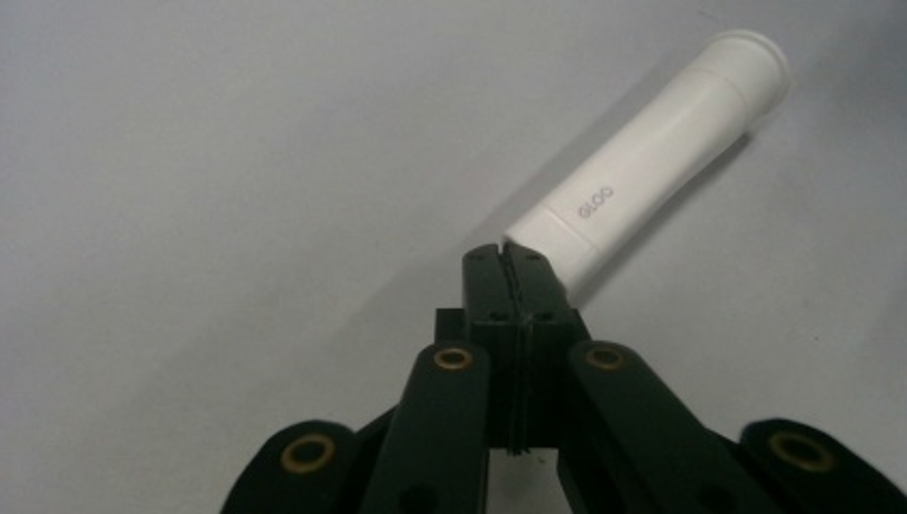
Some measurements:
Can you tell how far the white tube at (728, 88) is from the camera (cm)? approximately 10.1 cm
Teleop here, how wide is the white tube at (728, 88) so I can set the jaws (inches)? approximately 0.7 in
